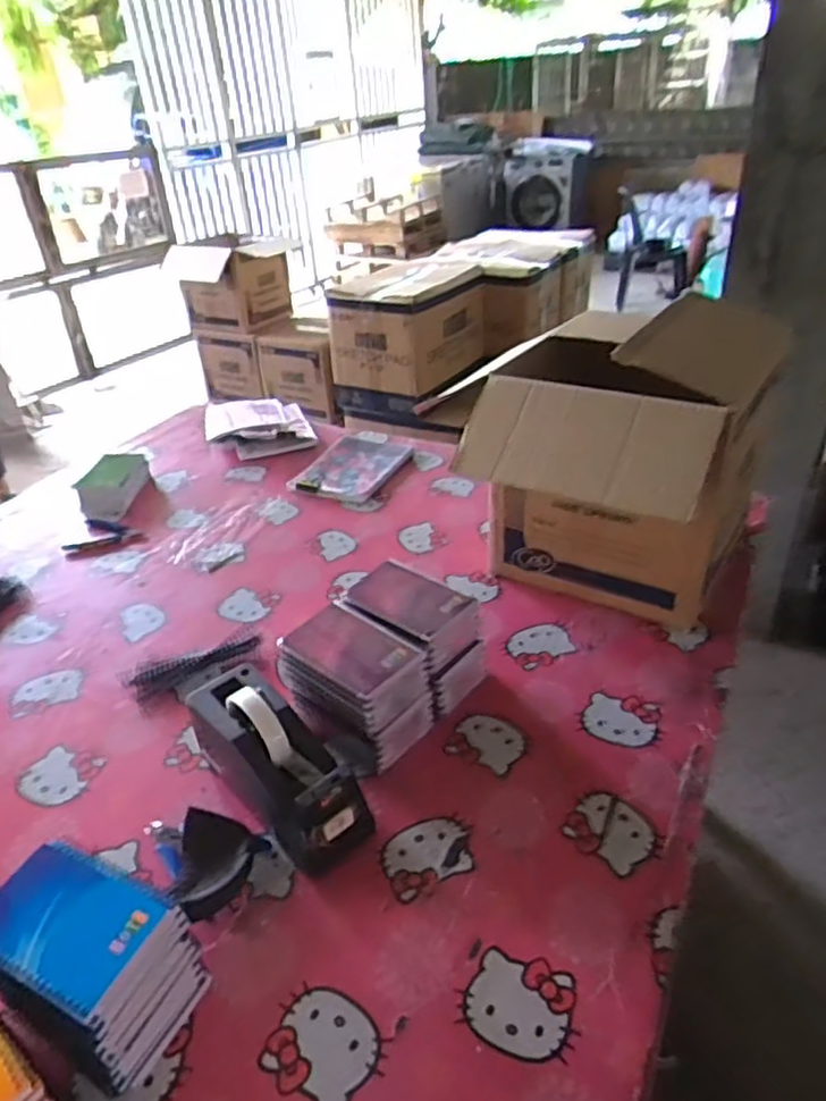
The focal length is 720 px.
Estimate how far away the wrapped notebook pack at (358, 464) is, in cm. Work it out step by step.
Edge pixels: (289, 488), (412, 448)
Real size ≈ 23.9 cm
Apparent size = √((412 - 289)² + (488 - 448)²) = 129 px
Distance from the camera = focal length × real size / apparent size = 720 × 23.9 / 129 = 133.4 cm
